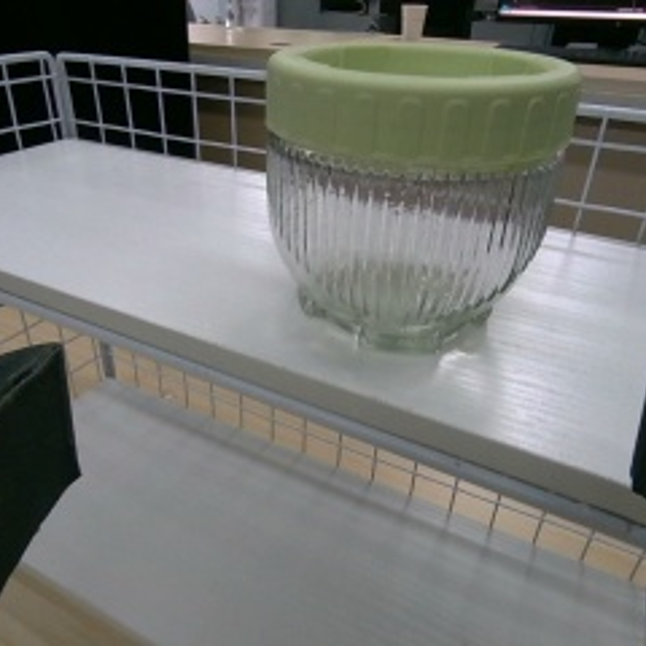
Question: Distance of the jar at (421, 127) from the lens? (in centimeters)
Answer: Somewhere near 12.1 centimeters.

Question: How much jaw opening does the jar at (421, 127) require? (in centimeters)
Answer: Maybe 7.0 centimeters.

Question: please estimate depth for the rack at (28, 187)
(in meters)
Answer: Somewhere near 0.287 meters.

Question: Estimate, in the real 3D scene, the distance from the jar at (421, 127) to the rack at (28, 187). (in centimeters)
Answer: ~23.0 centimeters

